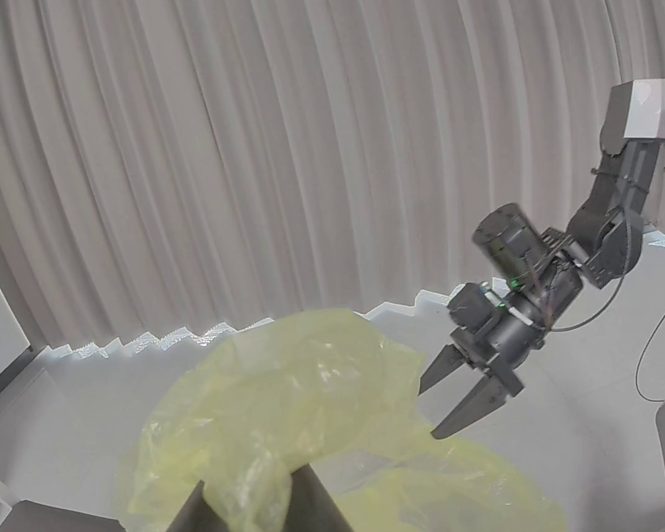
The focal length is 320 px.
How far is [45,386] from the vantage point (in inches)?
46.05

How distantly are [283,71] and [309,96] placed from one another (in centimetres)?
13.5

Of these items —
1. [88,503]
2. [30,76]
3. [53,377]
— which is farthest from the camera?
[53,377]

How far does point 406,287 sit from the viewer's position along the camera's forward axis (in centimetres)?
144.5

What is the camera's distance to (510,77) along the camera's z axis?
3.496 ft

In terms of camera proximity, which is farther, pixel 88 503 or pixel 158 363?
pixel 158 363

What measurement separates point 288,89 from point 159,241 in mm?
836

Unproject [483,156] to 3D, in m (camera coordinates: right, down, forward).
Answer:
(0.610, -0.425, 1.223)

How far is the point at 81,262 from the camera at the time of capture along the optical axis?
4.184ft

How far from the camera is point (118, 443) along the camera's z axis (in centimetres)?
89.0

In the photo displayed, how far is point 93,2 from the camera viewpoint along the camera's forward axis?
823 mm

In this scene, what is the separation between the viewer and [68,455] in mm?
811

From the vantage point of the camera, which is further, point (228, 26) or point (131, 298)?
point (131, 298)

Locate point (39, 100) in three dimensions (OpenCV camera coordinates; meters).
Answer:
(-1.253, -0.776, 0.940)

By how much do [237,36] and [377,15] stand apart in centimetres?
52.1

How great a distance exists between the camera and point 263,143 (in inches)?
47.04

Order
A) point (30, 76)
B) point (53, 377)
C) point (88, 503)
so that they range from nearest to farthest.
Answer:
point (88, 503), point (30, 76), point (53, 377)

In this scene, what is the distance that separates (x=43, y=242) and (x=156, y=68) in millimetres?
1040

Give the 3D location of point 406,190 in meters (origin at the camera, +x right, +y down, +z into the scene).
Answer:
(0.305, -0.299, 1.298)

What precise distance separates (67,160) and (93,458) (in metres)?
1.287

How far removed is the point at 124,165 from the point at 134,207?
198 millimetres

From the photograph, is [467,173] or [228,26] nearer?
[228,26]

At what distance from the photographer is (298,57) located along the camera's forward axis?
1.061 m
